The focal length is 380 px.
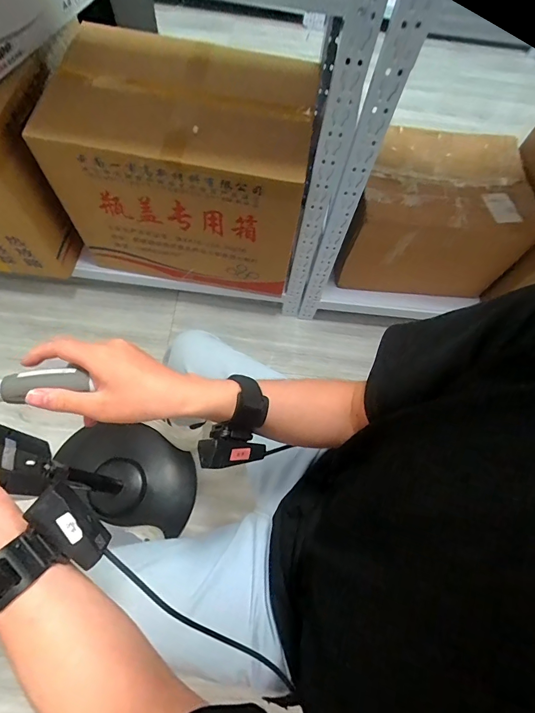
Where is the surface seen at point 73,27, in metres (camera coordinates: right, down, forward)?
(-0.531, -0.903, 1.050)

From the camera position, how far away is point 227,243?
104.9 centimetres

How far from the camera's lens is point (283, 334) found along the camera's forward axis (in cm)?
128.4

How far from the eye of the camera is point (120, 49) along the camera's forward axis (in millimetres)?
1033

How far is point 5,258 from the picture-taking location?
1.129 m

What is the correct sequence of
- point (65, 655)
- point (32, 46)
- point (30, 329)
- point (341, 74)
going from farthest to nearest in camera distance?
point (30, 329), point (32, 46), point (341, 74), point (65, 655)

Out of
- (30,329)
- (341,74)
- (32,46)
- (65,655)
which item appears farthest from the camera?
(30,329)

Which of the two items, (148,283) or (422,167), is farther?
(148,283)

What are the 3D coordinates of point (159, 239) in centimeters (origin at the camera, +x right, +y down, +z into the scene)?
(-30.7, -33.3, 109.2)

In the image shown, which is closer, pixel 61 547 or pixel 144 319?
pixel 61 547

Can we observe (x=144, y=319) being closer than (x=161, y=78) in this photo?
No

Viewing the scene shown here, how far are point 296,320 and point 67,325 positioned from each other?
768 millimetres

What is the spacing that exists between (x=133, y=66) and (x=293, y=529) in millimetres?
1174

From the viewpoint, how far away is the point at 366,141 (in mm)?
673

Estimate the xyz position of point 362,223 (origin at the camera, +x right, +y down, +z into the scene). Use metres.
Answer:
(0.228, -0.321, 0.922)

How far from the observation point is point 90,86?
3.518ft

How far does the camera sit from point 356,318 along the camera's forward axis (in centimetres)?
130.6

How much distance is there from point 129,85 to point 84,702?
4.214 ft

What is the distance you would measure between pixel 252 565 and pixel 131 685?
0.269 meters

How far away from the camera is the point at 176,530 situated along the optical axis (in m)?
1.116

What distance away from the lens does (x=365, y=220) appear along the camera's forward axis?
35.98 inches

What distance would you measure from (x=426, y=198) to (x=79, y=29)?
1046mm

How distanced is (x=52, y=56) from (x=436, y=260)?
3.803ft
